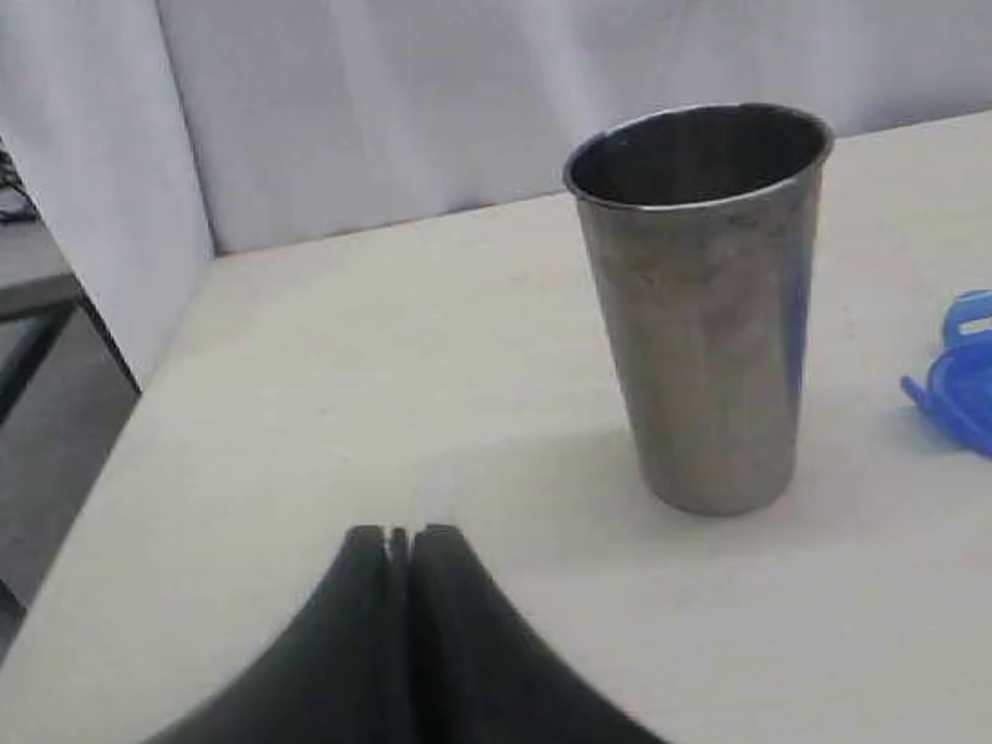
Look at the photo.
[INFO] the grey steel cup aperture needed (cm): 7.4
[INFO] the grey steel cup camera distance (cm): 31.6
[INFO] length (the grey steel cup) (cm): 15.3
